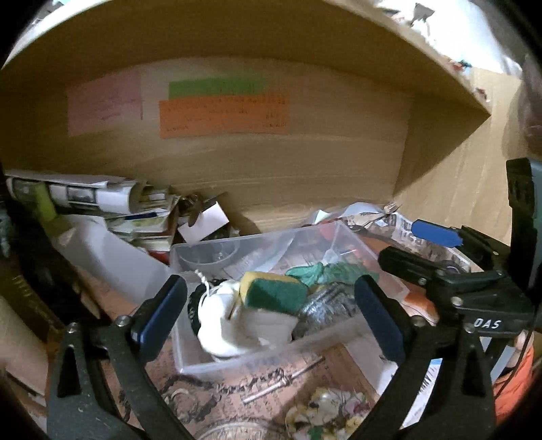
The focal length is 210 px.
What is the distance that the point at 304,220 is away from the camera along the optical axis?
0.440 m

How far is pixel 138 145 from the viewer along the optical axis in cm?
26.4

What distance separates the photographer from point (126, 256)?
20.2 cm

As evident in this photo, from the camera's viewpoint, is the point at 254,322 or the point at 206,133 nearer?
the point at 254,322

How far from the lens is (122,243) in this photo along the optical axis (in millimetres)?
198

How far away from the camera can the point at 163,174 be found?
0.303 m

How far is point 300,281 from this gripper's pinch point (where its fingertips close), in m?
0.091

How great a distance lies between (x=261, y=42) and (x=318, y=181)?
27.9 cm

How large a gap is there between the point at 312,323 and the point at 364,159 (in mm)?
354

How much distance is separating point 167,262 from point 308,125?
315 mm

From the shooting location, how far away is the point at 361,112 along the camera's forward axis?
1.133 ft

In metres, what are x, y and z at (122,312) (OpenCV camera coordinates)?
(-0.173, 0.109, 0.179)

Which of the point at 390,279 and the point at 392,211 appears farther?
the point at 392,211

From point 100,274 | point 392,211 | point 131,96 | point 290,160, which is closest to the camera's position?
point 100,274

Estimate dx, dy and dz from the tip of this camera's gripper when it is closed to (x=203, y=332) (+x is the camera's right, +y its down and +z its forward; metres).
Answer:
(-0.061, 0.069, 0.031)

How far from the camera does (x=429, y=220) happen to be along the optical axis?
37.5cm

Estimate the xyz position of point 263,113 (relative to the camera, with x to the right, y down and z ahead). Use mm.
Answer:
(-12, -169, 303)

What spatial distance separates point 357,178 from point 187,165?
0.347 m

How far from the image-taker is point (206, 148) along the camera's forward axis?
1.002 ft

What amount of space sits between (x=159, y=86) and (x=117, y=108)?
0.075 m

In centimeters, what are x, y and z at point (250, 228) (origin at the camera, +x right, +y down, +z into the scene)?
(-3.9, 1.9, 40.8)

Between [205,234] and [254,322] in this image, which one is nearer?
[254,322]

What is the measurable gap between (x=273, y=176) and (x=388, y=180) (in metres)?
0.303

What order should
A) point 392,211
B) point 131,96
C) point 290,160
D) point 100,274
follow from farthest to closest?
point 392,211
point 290,160
point 131,96
point 100,274

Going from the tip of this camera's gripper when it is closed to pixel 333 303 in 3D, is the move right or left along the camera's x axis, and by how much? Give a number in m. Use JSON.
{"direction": "right", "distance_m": 0.066}

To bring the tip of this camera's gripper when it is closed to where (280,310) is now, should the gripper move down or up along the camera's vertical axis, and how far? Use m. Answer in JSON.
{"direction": "down", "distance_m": 0.060}

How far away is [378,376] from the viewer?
0.168 meters
